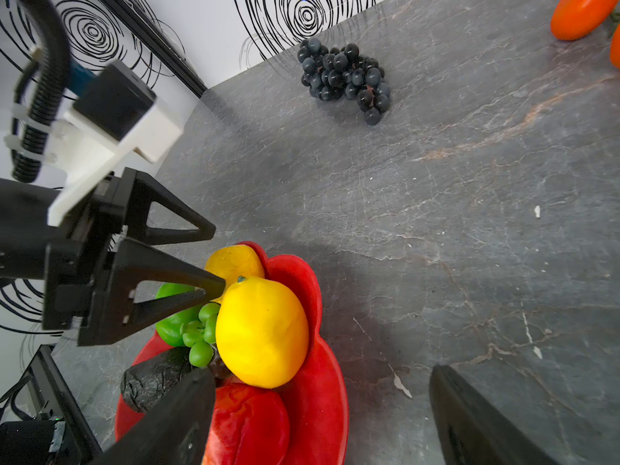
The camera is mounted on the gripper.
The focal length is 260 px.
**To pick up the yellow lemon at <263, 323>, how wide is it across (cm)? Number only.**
7.1

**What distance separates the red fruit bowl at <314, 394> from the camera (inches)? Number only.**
8.0

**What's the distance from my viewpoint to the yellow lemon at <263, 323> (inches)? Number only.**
7.2

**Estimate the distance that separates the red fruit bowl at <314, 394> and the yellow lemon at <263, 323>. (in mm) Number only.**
72

